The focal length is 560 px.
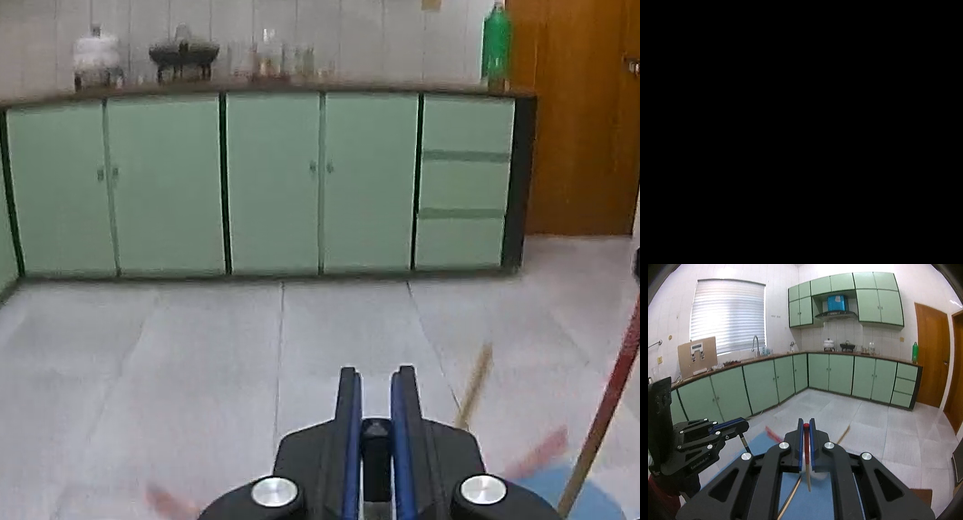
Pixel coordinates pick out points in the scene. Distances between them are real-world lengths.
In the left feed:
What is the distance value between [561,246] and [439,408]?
1548mm

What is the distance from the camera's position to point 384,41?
2.363 meters

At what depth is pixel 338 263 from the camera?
2.192m

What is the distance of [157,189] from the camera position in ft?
6.755

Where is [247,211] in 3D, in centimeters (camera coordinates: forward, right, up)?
(210.2, -27.8, 18.2)

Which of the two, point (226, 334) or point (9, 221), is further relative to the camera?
point (9, 221)

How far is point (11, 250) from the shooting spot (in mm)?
2060

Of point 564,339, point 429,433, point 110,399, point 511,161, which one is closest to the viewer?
point 429,433

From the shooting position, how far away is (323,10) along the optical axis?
2.302 m

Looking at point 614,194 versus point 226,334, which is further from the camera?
point 614,194

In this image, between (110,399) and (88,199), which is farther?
(88,199)

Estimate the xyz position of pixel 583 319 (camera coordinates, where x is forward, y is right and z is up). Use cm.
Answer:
(188.1, 96.4, -22.7)

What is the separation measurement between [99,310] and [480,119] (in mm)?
1602

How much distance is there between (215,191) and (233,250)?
0.803 ft

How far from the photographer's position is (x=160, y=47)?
6.746 ft

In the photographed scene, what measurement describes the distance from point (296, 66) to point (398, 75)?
0.612 metres

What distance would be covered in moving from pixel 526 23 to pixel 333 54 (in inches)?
36.91

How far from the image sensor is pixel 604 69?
2.423 m

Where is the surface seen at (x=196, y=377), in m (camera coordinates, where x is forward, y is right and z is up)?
(1.593, -0.368, -0.346)

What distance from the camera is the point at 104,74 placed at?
6.832 feet

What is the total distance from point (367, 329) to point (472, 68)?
136.5cm

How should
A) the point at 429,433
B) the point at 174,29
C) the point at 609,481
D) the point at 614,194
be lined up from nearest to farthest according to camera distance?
the point at 429,433, the point at 609,481, the point at 174,29, the point at 614,194

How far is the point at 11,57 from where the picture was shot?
229.0 centimetres
